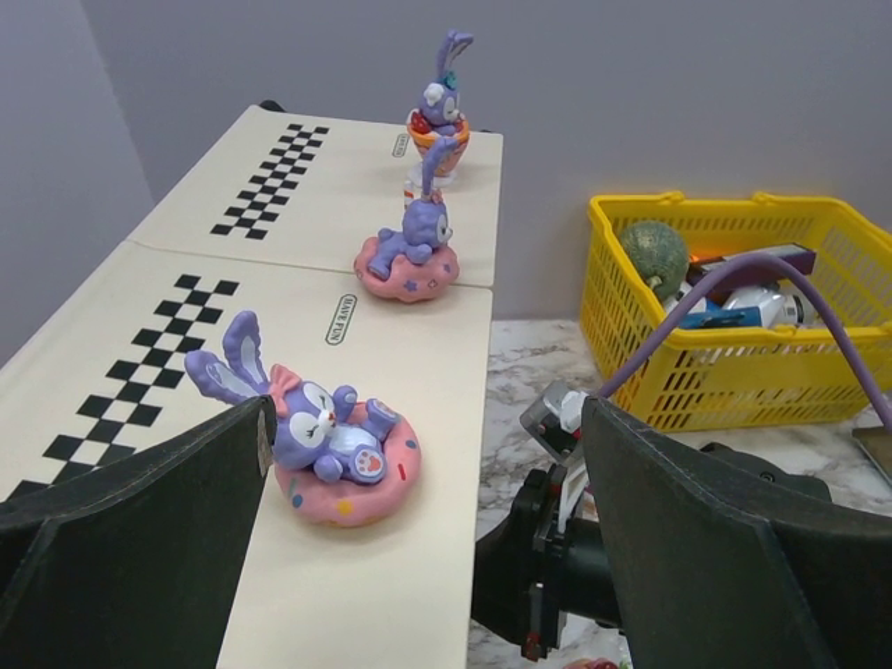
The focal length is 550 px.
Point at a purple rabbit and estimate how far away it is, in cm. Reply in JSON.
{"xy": [317, 438], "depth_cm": 21.7}
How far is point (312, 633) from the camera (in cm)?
19.9
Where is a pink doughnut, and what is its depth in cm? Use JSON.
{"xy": [339, 505], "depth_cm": 22.0}
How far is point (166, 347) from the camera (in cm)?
29.7
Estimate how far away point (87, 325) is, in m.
0.30
